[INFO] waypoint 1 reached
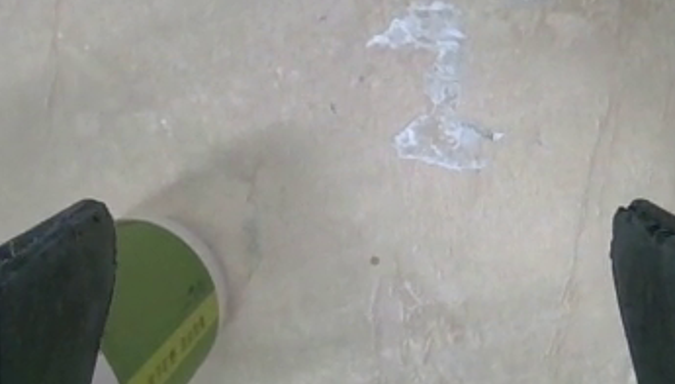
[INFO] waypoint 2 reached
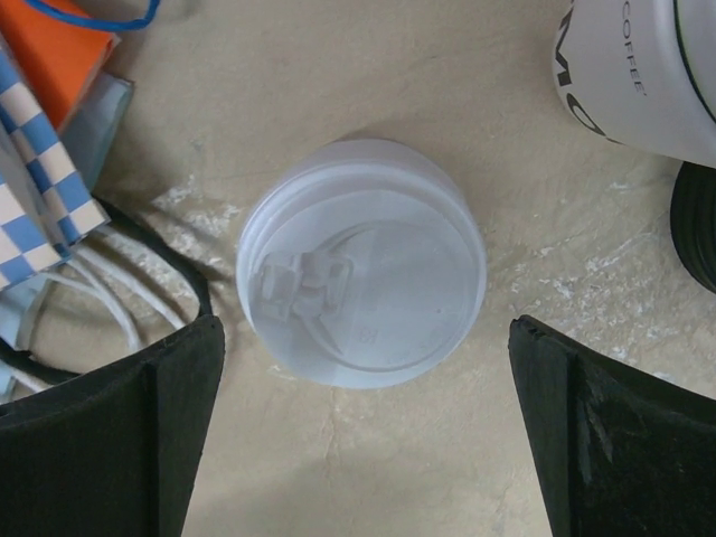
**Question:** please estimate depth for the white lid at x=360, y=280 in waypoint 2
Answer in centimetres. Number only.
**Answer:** 16.6

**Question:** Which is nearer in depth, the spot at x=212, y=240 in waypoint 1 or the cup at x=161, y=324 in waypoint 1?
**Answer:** cup at x=161, y=324 in waypoint 1

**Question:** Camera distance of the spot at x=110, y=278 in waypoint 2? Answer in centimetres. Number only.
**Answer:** 22.0

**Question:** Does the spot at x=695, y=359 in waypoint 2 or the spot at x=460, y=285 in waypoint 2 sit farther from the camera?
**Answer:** spot at x=695, y=359 in waypoint 2

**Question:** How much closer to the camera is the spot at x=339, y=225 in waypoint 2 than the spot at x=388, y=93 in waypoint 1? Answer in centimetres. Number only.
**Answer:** 14.0

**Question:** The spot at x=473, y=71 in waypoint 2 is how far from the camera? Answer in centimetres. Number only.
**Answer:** 18.7

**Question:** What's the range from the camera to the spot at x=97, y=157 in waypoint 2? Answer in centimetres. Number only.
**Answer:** 20.3

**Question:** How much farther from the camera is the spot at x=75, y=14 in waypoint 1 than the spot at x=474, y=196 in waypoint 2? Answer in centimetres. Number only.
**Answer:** 12.3

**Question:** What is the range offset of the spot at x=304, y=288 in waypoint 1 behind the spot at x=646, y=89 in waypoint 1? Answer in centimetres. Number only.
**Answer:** 5.6

